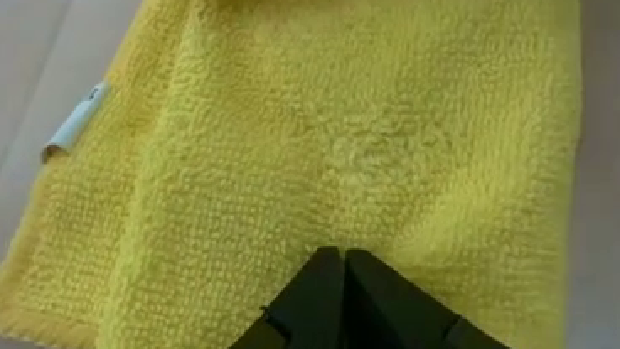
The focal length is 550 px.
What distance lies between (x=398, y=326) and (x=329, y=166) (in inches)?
1.78

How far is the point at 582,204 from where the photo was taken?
0.362 ft

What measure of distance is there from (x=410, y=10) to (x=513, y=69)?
26mm

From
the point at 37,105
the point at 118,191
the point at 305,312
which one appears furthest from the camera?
the point at 37,105

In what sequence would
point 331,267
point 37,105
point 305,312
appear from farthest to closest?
point 37,105, point 331,267, point 305,312

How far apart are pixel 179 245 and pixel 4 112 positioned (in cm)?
7.6

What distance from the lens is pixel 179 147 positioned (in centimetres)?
11.3

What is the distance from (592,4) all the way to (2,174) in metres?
0.150

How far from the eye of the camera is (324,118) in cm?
11.5

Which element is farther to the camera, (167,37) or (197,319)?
(167,37)

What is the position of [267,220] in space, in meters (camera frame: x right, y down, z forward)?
(-0.009, 0.009, 0.108)

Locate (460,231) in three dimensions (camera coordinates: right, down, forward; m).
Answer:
(0.027, 0.010, 0.100)

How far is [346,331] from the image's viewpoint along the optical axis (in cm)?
9.1

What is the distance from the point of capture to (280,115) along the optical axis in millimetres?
116

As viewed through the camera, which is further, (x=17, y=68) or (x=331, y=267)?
(x=17, y=68)

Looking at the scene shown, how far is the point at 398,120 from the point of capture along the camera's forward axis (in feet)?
0.368

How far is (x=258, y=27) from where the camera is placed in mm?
125

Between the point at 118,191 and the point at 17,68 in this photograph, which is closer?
the point at 118,191

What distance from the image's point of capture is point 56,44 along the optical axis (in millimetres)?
150

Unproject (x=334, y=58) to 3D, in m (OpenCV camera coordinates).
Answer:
(0.005, -0.025, 0.120)

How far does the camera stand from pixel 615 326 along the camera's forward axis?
101 millimetres

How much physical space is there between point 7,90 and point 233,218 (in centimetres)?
8.6
